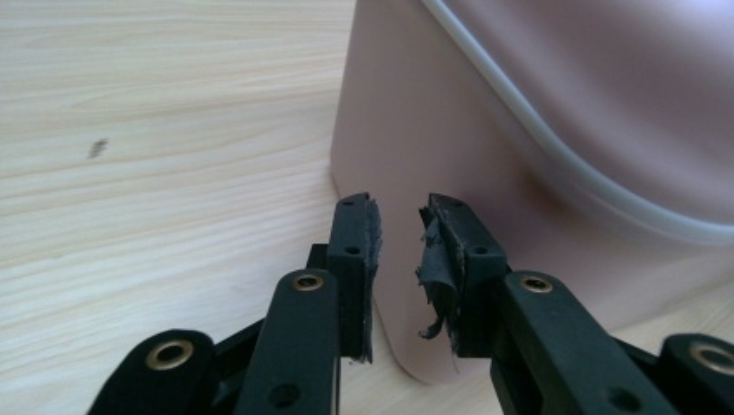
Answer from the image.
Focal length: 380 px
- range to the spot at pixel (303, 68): 29.3 centimeters
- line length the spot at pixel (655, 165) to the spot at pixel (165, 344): 8.9 centimeters
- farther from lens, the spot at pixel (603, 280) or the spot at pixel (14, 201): the spot at pixel (14, 201)
